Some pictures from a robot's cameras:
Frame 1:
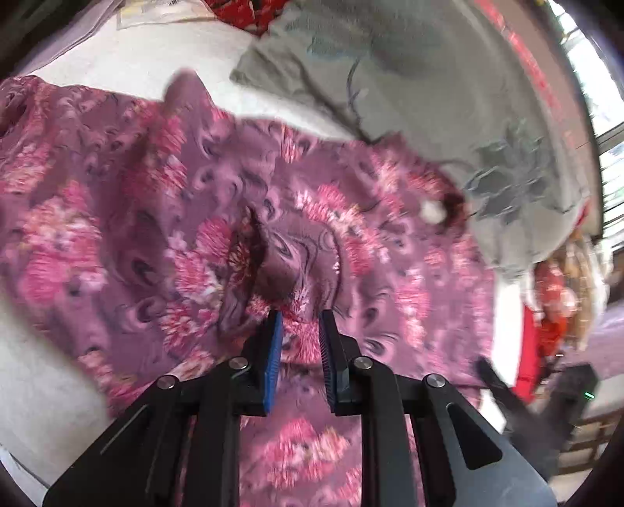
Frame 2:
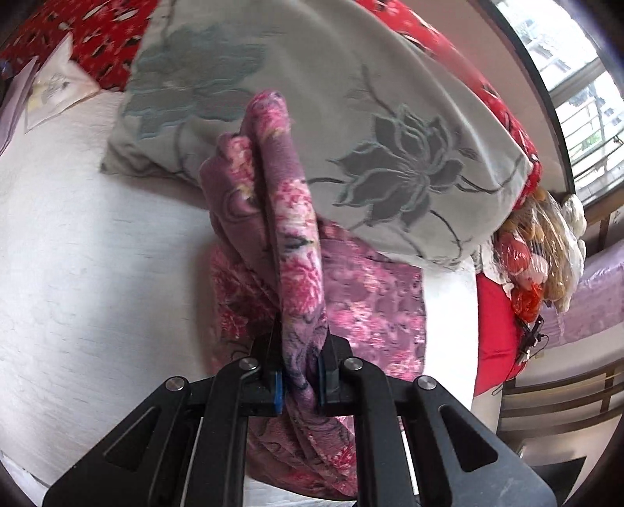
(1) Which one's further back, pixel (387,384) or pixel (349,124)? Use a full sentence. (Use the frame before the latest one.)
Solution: Between pixel (387,384) and pixel (349,124), the more distant from the lens is pixel (349,124).
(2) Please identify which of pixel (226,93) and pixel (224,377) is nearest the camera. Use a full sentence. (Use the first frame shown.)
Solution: Between pixel (226,93) and pixel (224,377), the lens is nearest to pixel (224,377).
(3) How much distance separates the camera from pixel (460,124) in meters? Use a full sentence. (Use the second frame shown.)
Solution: The distance from the camera to pixel (460,124) is 0.207 meters.
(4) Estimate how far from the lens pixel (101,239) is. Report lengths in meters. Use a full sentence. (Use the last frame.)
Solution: The z-distance from the camera to pixel (101,239) is 0.180 meters.
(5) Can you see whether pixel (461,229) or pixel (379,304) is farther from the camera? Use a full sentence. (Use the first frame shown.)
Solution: Of pixel (461,229) and pixel (379,304), the one farther from the camera is pixel (461,229).
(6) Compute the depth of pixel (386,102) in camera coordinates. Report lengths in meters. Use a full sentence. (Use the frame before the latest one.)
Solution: Looking through the camera, pixel (386,102) is about 0.183 meters away.
